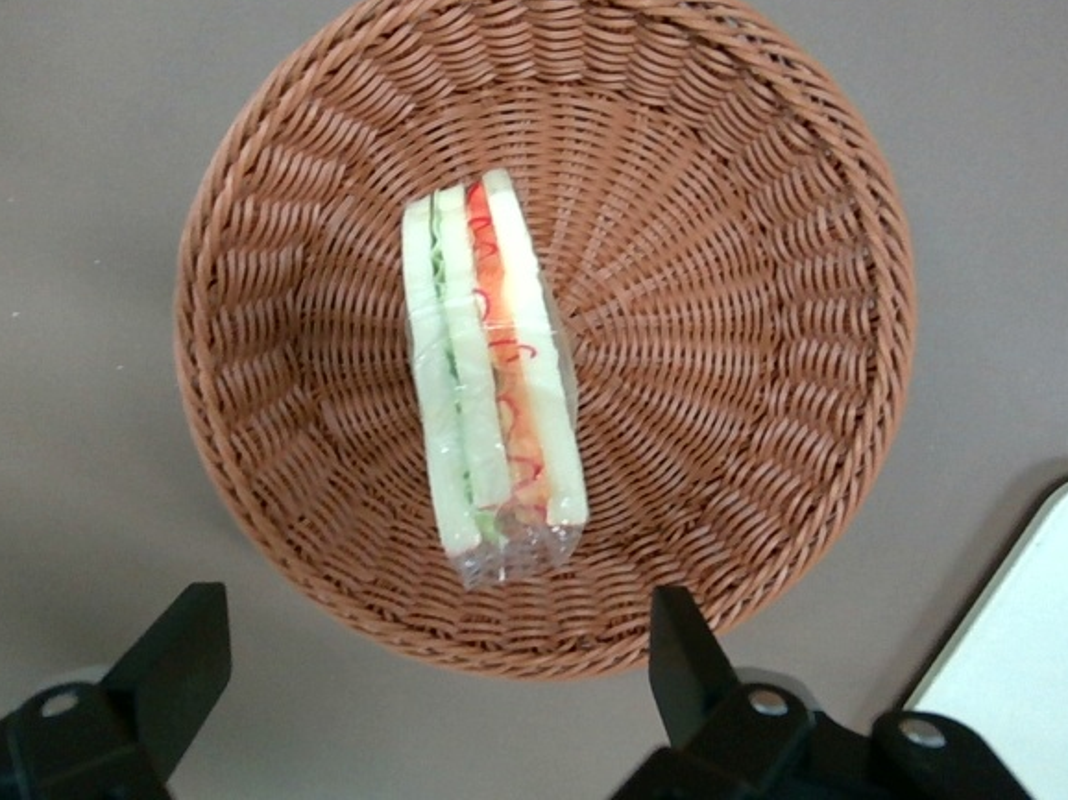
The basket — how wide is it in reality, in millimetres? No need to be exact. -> approximately 290 millimetres
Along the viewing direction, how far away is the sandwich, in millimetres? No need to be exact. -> approximately 236 millimetres
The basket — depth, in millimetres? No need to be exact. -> approximately 316 millimetres
